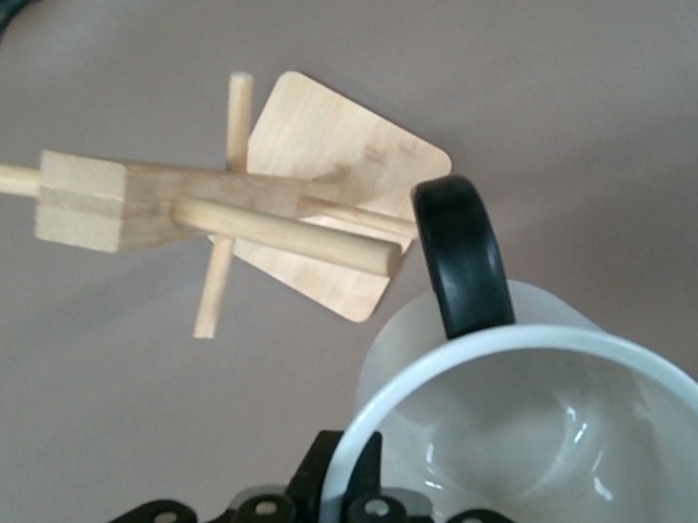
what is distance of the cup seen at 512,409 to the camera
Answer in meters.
0.187 m.
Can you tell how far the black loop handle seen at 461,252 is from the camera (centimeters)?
12.4 cm.
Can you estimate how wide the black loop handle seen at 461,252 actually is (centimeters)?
1.6 cm.
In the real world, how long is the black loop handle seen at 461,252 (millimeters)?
36 mm.
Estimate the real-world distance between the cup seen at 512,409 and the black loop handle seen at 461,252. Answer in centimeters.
8.4 cm.
